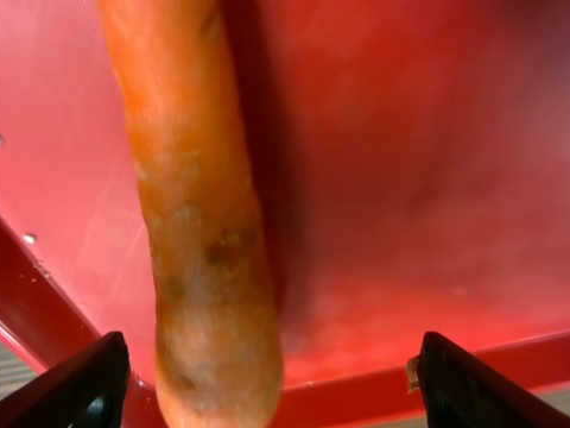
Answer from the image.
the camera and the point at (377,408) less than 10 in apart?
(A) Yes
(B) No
A
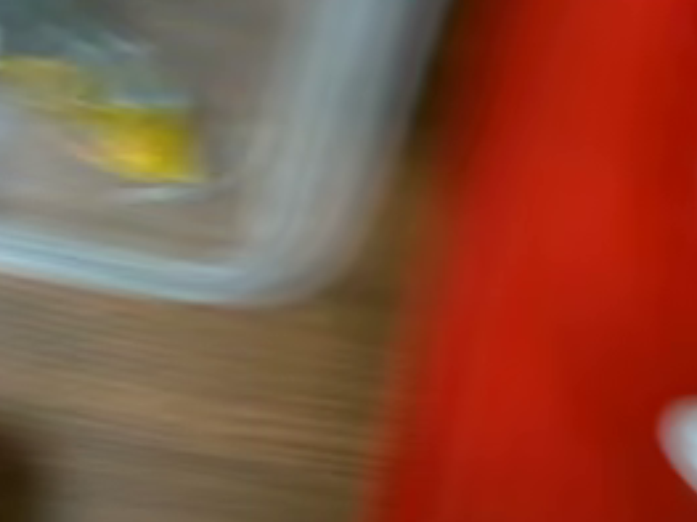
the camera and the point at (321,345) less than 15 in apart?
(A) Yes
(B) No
A
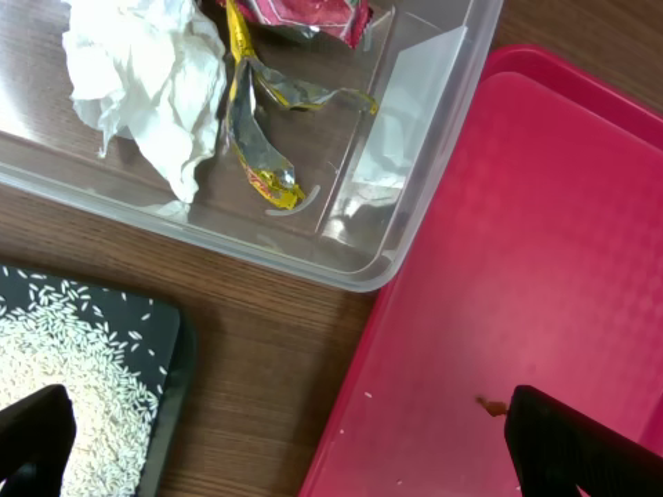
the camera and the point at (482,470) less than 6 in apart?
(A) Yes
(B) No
B
